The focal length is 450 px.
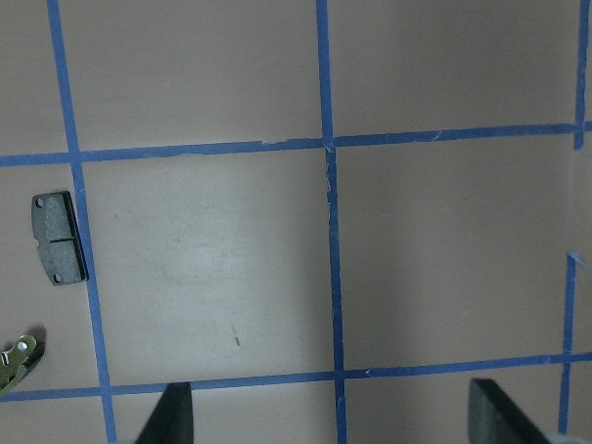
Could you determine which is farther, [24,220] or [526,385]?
[526,385]

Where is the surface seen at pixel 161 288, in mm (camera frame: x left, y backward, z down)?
(134, -453, 67)

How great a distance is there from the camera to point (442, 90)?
0.433m

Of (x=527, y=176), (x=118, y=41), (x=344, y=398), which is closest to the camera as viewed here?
(x=118, y=41)

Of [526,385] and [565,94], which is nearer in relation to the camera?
[565,94]

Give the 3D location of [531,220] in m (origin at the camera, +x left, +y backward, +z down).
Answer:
(-0.236, -0.456, -0.001)

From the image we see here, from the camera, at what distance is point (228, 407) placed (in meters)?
0.476

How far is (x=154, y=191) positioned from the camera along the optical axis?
1.434 ft

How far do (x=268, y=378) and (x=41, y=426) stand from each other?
245mm

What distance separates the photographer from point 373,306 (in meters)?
0.464

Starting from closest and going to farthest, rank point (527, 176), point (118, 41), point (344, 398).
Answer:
point (118, 41), point (527, 176), point (344, 398)

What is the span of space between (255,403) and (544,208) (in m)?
0.356

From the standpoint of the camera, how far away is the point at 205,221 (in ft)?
1.456

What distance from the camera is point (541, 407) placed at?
0.490 meters

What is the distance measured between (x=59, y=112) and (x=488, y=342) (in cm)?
48.3

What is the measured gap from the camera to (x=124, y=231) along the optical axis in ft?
1.451

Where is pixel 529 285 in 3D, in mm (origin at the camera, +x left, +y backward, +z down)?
(-240, -467, 65)

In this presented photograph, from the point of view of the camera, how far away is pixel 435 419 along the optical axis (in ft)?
1.598

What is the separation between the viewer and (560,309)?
472mm

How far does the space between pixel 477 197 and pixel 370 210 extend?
0.106 metres

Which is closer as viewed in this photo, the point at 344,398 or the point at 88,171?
the point at 88,171

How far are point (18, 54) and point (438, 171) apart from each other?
1.340ft

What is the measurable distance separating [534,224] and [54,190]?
1.551 ft
